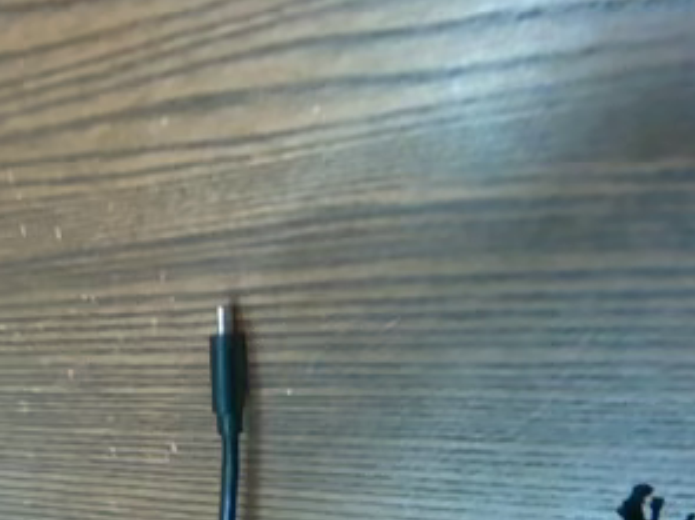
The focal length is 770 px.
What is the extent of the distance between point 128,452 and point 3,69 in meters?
0.119

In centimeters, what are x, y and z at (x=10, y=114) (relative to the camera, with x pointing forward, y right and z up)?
(21.1, -9.8, 4.2)

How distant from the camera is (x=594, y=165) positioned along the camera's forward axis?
0.169 metres

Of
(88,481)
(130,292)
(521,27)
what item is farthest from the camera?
(88,481)

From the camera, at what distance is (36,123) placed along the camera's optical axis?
209 millimetres

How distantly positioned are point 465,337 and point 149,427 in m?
0.098

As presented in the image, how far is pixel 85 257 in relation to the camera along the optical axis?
215 mm

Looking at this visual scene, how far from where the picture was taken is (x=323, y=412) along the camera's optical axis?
7.95 inches

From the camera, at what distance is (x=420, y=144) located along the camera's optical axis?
7.05 inches

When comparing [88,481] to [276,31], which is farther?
[88,481]

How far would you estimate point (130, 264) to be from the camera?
21.0 cm

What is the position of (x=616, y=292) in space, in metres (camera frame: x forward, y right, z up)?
(0.174, 0.057, -0.007)

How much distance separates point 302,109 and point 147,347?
82 mm

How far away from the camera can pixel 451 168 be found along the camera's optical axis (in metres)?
0.178

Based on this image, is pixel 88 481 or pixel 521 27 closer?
pixel 521 27

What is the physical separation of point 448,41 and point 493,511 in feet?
0.372

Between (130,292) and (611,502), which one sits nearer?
(611,502)

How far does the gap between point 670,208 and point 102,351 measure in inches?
6.03

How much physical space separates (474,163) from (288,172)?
0.045m

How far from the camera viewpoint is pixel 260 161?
0.191 metres

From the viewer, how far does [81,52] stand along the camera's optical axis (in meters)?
0.200

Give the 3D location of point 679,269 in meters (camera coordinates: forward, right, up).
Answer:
(0.169, 0.068, -0.002)

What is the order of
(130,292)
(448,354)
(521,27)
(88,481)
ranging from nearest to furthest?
1. (521,27)
2. (448,354)
3. (130,292)
4. (88,481)
